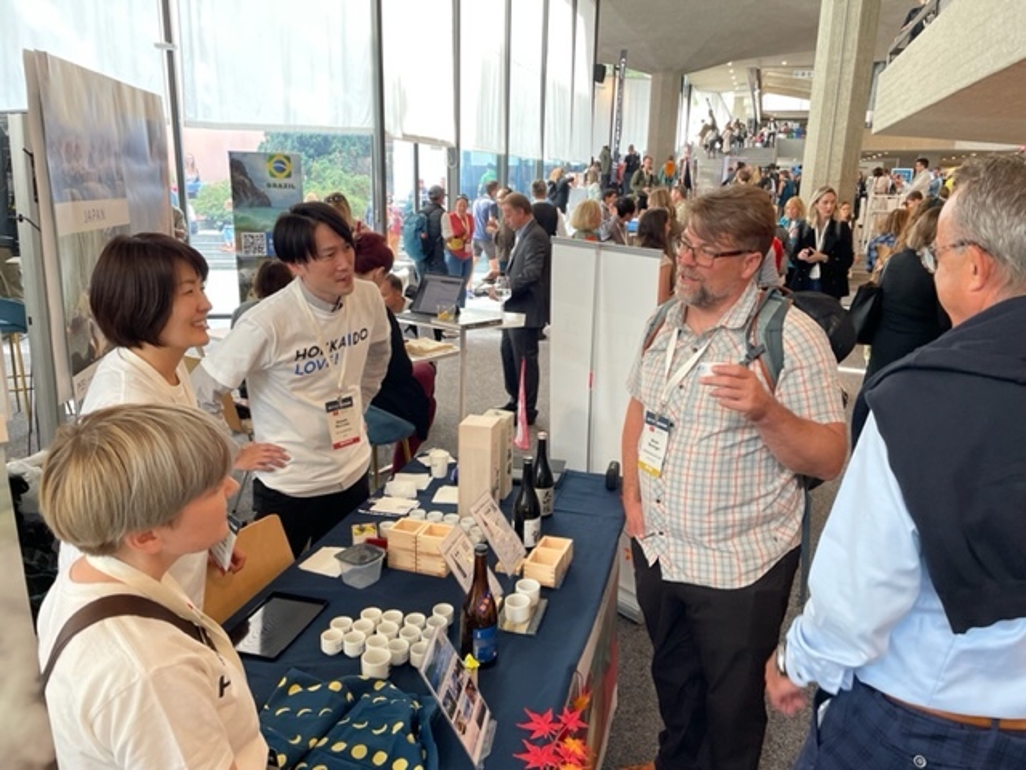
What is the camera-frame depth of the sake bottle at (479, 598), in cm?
174.4
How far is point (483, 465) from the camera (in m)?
2.429
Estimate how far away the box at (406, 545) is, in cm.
221.5
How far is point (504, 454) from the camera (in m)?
2.692
